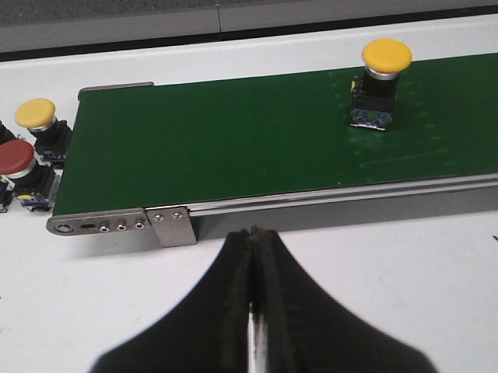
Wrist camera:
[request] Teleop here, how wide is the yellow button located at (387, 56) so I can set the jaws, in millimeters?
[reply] Somewhere near 38 millimeters.
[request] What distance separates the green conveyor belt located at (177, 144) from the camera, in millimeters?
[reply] Approximately 354 millimeters.
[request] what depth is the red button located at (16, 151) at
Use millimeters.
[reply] It's about 345 millimeters away.
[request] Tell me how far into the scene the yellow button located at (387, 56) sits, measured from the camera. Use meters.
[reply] I'd say 0.31 meters.
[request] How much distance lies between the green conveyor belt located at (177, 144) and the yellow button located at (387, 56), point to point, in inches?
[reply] Roughly 8 inches in a straight line.
